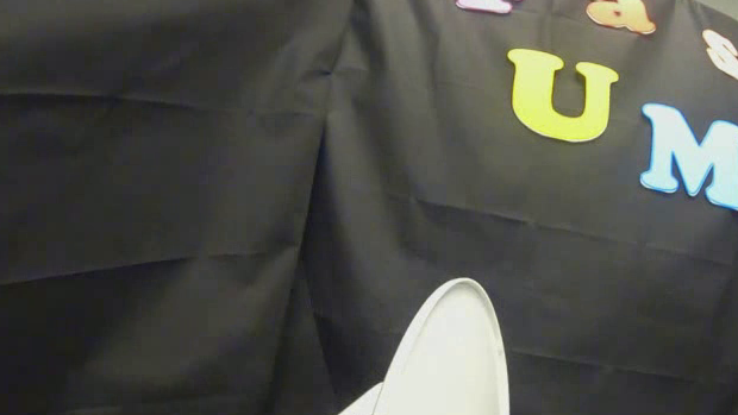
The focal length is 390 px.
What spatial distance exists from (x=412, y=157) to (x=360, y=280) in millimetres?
427

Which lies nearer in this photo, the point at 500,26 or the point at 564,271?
the point at 564,271

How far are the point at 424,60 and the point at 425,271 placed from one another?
770 mm

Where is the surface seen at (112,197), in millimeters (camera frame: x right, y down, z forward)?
(-478, -48, 623)

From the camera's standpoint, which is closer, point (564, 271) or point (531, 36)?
point (564, 271)

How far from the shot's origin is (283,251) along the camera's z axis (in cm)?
98.8

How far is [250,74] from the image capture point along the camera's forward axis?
3.007 ft

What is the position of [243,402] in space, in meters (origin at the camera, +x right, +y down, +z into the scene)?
(-0.318, 0.531, 0.804)

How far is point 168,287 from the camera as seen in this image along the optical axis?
27.83 inches

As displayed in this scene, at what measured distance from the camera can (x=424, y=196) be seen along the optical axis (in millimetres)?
1095

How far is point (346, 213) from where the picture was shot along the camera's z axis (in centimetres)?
109.2

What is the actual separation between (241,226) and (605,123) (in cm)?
107.6

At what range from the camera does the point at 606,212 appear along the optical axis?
3.115 ft

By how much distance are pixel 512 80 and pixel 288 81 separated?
26.16 inches

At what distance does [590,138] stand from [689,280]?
554 mm

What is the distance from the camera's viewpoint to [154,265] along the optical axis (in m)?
0.687

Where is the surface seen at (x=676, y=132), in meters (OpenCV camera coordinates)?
(0.937, -0.337, 0.925)

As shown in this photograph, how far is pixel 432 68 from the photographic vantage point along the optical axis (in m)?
1.175

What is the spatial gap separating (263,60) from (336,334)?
2.969 feet

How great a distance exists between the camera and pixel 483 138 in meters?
1.097

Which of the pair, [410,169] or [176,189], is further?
[410,169]
